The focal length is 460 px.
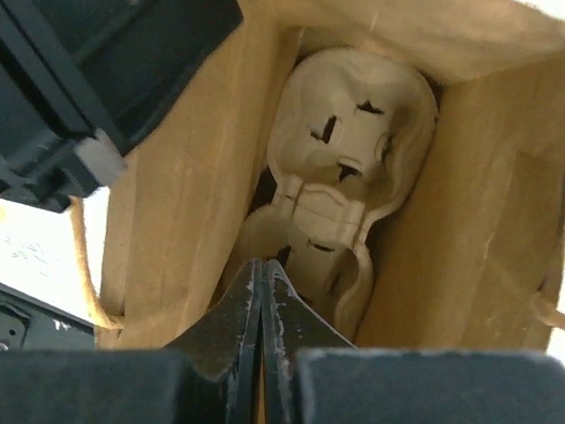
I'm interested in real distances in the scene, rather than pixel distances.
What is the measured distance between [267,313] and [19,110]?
61mm

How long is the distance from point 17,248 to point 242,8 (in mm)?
344

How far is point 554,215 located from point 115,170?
13.3 cm

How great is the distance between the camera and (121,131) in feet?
0.368

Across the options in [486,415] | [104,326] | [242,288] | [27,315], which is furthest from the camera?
[27,315]

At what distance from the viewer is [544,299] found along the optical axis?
14.9 cm

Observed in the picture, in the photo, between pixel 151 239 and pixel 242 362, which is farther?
pixel 151 239

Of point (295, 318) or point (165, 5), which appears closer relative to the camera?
point (295, 318)

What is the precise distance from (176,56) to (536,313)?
138 mm

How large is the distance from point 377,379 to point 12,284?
0.464 meters

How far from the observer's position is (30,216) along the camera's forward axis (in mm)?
400

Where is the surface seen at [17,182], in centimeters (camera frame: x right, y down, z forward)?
(-5.0, -0.6, 8.5)

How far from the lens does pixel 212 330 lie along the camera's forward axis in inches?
3.45

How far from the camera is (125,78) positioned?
0.118 meters

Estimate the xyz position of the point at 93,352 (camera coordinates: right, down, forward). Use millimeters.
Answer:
(-14, 10, 34)

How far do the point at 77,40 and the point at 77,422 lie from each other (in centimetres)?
10.1

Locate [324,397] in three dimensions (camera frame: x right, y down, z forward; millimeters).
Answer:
(3, 13, 32)

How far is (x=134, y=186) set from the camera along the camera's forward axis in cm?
13.9

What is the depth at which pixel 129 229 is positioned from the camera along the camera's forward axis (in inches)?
5.60

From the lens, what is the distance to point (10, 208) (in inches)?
15.71

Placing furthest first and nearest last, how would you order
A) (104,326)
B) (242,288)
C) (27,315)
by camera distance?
(27,315) → (104,326) → (242,288)

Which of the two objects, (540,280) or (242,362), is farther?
(540,280)

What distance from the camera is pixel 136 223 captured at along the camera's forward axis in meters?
0.144
